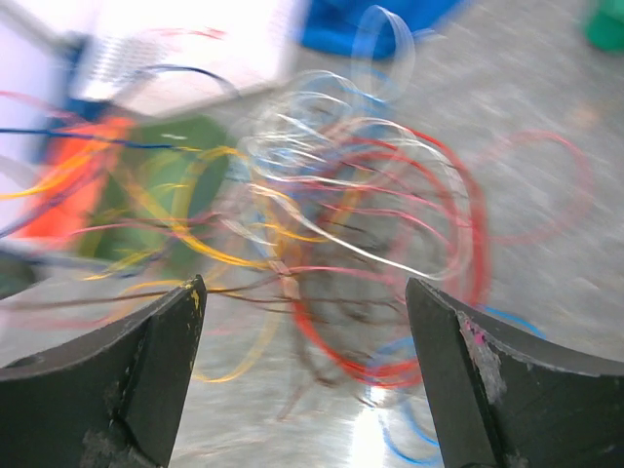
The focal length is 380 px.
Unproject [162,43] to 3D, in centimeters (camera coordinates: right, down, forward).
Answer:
(-26.2, -34.0, 67.0)

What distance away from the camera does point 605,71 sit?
0.311 metres

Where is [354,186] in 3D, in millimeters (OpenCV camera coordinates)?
(44, -49, 385)

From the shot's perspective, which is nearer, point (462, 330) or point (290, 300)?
point (462, 330)

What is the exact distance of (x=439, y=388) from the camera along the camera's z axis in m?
0.115

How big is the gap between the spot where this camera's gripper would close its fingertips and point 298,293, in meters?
0.225

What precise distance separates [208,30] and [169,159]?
262 mm

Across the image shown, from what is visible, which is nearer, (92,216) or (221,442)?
(221,442)

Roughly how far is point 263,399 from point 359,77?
0.363 meters

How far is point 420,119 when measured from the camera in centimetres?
38.2

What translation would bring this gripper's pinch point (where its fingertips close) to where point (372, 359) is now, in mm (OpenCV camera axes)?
(53, 82, 164)

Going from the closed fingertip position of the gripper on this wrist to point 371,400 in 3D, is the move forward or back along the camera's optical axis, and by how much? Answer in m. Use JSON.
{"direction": "forward", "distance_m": 0.154}

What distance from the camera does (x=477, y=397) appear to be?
0.089m

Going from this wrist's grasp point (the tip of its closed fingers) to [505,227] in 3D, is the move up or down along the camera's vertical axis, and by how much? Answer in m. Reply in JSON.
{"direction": "up", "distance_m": 0.027}

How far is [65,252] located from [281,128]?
0.428 meters

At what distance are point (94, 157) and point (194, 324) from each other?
2.168ft

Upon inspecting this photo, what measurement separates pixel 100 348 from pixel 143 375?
0.66 inches

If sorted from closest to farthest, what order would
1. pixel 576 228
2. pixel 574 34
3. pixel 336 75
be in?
pixel 576 228, pixel 574 34, pixel 336 75

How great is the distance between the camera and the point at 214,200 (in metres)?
0.470

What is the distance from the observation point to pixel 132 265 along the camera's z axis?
518 millimetres

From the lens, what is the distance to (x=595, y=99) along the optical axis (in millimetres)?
307

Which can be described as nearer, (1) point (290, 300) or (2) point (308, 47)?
(1) point (290, 300)

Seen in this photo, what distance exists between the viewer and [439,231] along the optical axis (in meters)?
0.327

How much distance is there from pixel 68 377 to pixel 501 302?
288 millimetres

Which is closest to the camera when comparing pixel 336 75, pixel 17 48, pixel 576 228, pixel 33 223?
pixel 576 228

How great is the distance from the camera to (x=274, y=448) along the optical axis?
1.072 ft

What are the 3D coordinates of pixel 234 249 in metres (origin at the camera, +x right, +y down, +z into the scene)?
(-0.087, 0.016, 0.438)
